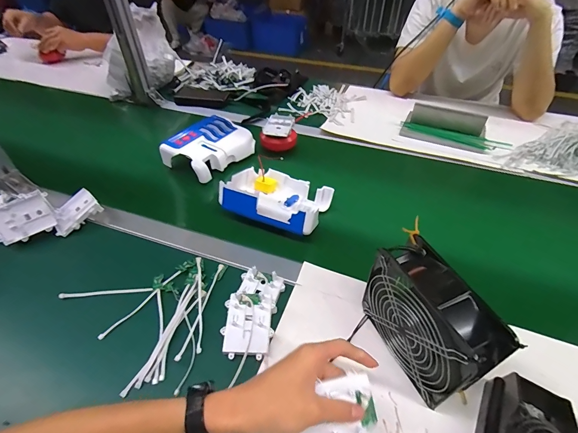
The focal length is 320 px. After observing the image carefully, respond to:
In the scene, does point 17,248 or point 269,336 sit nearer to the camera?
point 269,336

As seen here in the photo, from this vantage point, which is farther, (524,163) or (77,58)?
(77,58)

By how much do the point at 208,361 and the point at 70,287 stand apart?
0.825ft

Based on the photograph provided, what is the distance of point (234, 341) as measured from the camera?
0.420m

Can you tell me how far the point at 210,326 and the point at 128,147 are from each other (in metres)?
0.863

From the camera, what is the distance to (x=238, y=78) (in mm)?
1001

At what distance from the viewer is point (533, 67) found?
0.785 metres

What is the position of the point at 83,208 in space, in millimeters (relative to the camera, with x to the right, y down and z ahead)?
(-377, -15, 581)

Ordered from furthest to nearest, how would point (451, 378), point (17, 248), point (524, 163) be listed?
point (524, 163) → point (17, 248) → point (451, 378)

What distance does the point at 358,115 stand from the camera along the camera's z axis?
2.932 feet

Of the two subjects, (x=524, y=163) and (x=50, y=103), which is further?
(x=50, y=103)

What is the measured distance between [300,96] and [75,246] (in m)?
0.700

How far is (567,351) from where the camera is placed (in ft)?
1.388

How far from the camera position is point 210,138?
70.1cm

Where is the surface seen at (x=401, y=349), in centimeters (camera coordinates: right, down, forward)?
(13.6, 16.1, 38.3)

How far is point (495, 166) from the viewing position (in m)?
0.723

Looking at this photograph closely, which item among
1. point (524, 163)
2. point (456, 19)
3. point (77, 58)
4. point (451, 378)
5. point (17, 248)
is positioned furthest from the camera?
point (77, 58)

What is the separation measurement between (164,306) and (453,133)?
2.533ft

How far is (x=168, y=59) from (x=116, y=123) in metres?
0.295

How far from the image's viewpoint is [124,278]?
501mm

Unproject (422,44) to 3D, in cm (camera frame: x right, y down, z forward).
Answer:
(36.4, -46.9, 86.7)

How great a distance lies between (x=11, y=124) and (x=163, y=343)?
1063mm

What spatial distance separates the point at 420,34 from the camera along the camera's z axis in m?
0.917
